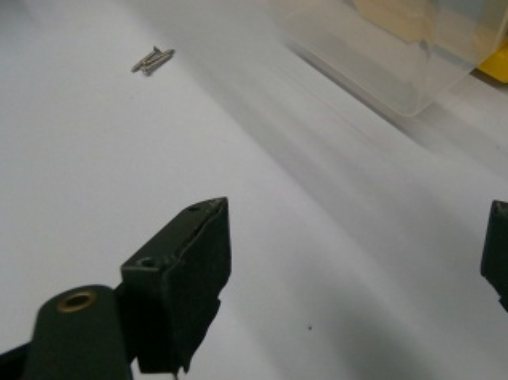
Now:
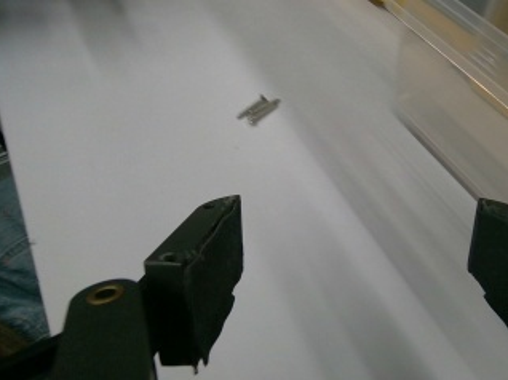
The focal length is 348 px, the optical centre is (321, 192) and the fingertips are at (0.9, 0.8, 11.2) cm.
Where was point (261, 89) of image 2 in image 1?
[155, 43]
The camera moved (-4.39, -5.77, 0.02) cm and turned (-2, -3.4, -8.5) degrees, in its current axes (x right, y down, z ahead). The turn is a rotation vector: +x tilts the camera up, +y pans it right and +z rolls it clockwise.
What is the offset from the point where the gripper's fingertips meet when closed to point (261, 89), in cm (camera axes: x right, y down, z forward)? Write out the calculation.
Match in image 1: (155, 43)
Lens distortion: small
Without the rotation = (155, 43) rotated by (2, 3.4, 8.5) degrees = (201, 11)
Parallax in y = 11 − 89 = -78 px
Pixels from centre = 11 − 192 = -181 px
Depth = (focal length × move down − pixels from centre × move ahead) / parallax = (348 × (-5.77) − (-181) × 0.02) / (-78) = (-2007.96 − (-3.62)) / (-78) = -2004.34 / (-78) = 25.7 cm
Right of the camera = (x − centre x) × depth / focal length = (261 − 321) × 25.7 / 348 = -4.4 cm
Down from the camera = (y − centre y) × depth / focal length = (89 − 192) × 25.7 / 348 = -7.6 cm
Offset = (right, down, depth) − fingertips = (-4.4, -7.6, 25.7) − (0.9, 0.8, 11.2) = (-5.3, -8.4, 14.5) cm
Between the fingers? no
